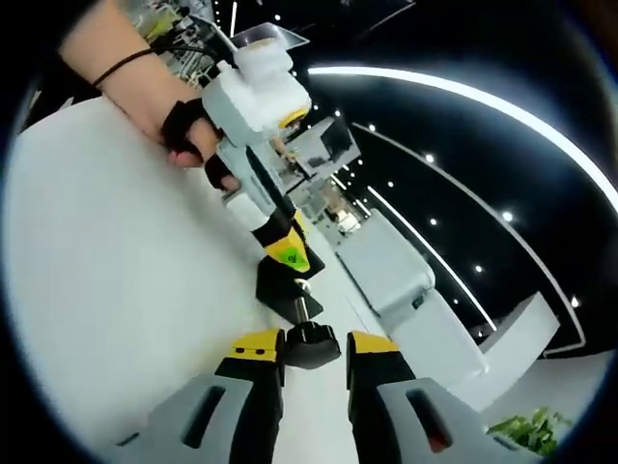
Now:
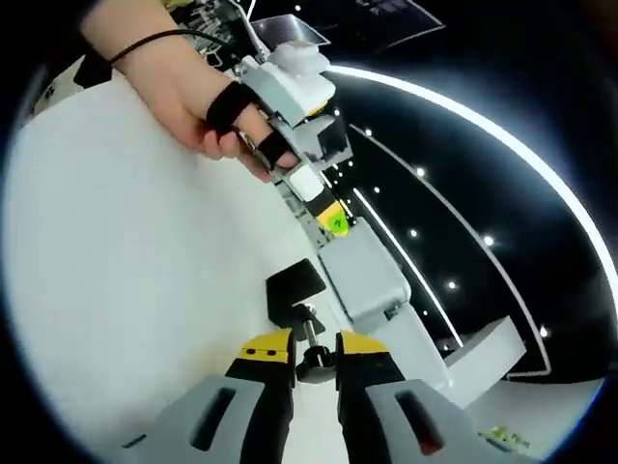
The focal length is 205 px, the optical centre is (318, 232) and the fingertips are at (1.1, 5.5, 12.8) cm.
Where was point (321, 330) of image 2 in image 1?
[318, 310]
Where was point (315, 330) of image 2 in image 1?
[308, 307]
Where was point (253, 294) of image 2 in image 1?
[245, 286]
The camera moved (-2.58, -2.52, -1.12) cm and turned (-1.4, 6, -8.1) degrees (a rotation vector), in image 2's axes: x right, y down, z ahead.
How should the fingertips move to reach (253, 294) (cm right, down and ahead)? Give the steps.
Same point in image 1: (245, 286)
Lens distortion: small
Corrected for the turn = (245, 286) rotated by (1.4, -6, 8.1) degrees = (213, 270)
Disparity in x = 213 − 253 = -40 px
Pixels from centre = 213 − 318 = -105 px
Depth = (focal length × move right − pixels from centre × move ahead) / disparity = (205 × (-2.58) − (-105) × (-1.12)) / (-40) = (-528.9 − 117.6) / (-40) = -646.5 / (-40) = 16.2 cm
Right of the camera ≈ -5.5 cm
Down from the camera ≈ 5.2 cm
Offset = (right, down, depth) − fingertips = (-5.5, 5.2, 16.2) − (1.1, 5.5, 12.8) = (-6.6, -0.3, 3.4) cm
Would the fingertips close on that exact spot? no
